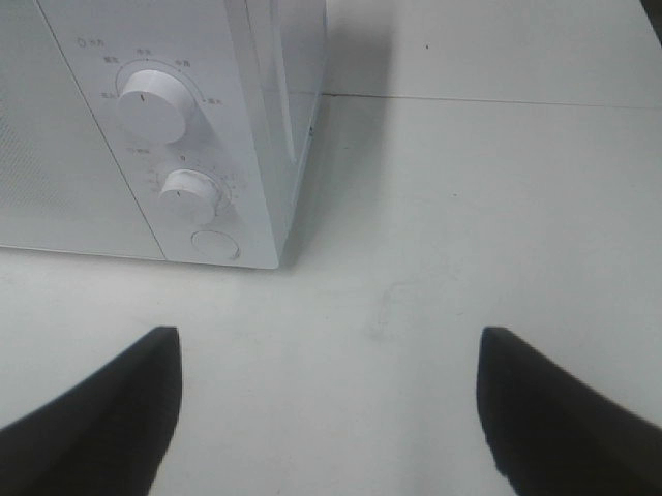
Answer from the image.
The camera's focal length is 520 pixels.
greater camera distance (pixel (x=227, y=369), pixel (x=49, y=115)): pixel (x=227, y=369)
Euclidean pixel (x=49, y=115)–pixel (x=312, y=105): 0.252 m
pixel (x=168, y=273)/pixel (x=394, y=115) farther from lens: pixel (x=394, y=115)
pixel (x=546, y=171) camera distance: 0.495 m
pixel (x=312, y=105) camera range: 0.504 m
pixel (x=650, y=166) distance to camera: 0.495 m
